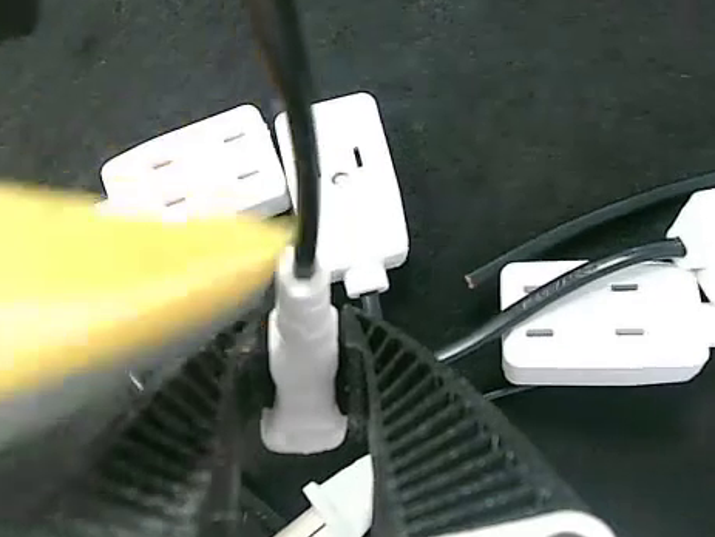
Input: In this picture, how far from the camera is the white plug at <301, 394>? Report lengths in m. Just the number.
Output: 0.129
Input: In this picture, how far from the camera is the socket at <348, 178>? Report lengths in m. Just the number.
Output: 0.184
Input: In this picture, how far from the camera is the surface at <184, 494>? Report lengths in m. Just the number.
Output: 0.089
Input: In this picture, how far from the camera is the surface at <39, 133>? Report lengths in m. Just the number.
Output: 0.214
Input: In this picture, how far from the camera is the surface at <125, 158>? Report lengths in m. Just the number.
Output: 0.196
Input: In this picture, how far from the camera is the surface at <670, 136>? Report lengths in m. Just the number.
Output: 0.202
